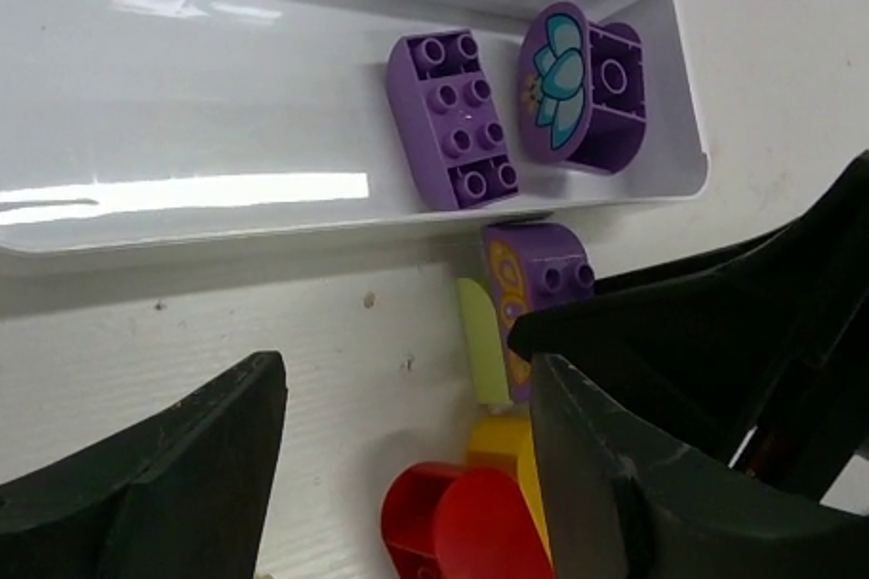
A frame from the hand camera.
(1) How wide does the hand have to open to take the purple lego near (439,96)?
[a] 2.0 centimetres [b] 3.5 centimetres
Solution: b
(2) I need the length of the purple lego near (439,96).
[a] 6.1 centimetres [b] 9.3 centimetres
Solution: a
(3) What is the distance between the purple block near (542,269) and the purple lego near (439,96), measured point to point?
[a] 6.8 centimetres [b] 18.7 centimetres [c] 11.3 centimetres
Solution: a
